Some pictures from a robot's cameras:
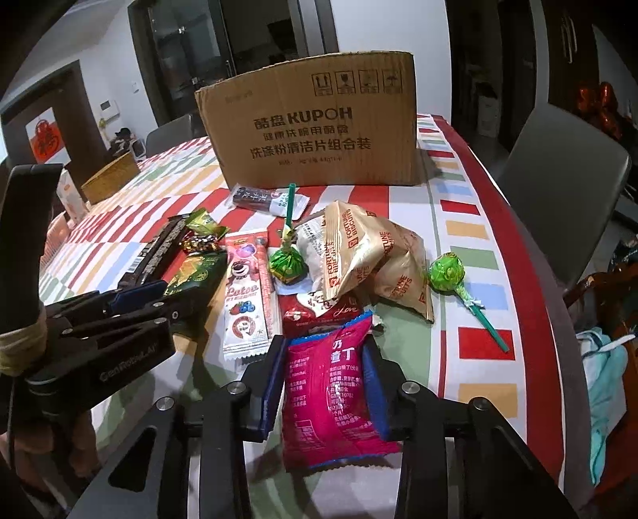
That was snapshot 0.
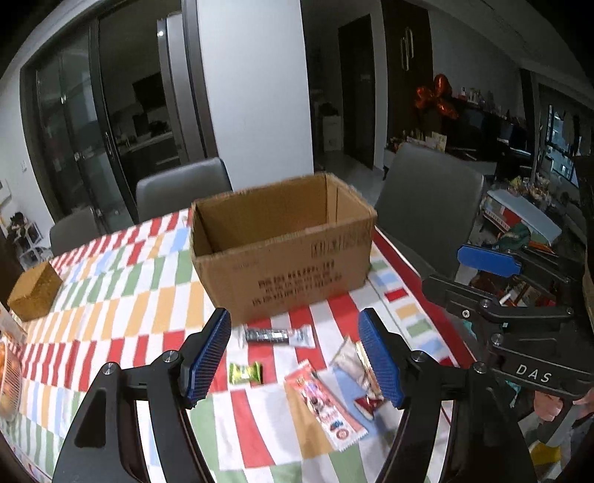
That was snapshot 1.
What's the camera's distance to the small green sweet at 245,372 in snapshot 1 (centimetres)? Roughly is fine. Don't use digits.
Twenty-six centimetres.

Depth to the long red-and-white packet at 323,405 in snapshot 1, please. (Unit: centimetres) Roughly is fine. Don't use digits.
Twenty-two centimetres.

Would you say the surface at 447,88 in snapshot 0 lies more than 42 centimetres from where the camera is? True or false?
True.

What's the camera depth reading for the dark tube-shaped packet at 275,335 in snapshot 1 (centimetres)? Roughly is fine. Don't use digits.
Thirty centimetres.

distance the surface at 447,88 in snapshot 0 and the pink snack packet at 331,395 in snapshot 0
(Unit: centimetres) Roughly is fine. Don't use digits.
One hundred forty-six centimetres.

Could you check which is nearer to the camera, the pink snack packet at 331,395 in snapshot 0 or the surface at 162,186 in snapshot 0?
The pink snack packet at 331,395 in snapshot 0.

